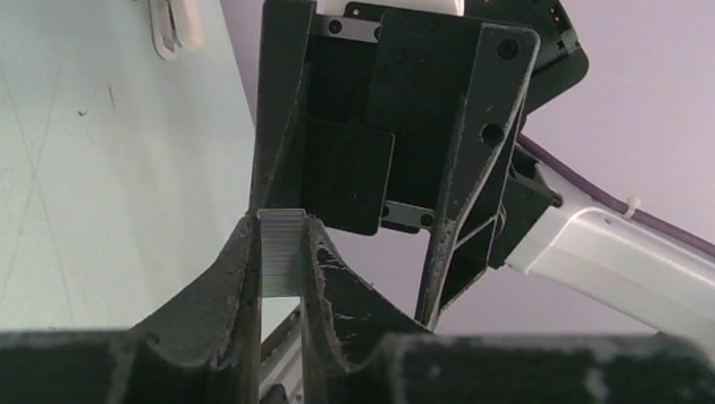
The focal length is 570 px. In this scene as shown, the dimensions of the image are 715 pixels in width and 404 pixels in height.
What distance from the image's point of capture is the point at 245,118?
2.393 feet

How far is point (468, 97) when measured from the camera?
0.703 ft

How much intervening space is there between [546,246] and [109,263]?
29.0 centimetres

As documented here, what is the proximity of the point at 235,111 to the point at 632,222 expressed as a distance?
1.559ft

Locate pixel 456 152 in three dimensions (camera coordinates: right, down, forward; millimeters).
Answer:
(35, -18, 209)

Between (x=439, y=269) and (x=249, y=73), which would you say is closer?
(x=439, y=269)

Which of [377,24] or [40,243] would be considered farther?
[40,243]

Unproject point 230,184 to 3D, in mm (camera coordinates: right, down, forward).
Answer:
(-145, -21, 636)

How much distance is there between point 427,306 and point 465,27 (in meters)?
0.112

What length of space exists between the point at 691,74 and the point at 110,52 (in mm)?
649

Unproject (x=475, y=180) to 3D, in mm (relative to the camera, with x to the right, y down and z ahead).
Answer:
(40, -8, 205)

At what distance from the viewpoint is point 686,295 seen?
14.62 inches

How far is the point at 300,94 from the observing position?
22.2 centimetres

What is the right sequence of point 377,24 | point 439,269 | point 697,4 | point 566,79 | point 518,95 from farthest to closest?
point 697,4, point 566,79, point 377,24, point 518,95, point 439,269

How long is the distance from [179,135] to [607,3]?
53.3 cm

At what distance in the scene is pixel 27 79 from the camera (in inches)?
13.65

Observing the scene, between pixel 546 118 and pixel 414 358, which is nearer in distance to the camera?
pixel 414 358

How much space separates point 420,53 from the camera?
0.760 feet

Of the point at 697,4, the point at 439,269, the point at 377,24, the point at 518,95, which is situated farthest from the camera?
the point at 697,4

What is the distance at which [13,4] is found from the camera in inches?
13.69

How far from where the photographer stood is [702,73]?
2.304ft

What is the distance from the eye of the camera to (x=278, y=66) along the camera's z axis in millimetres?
222
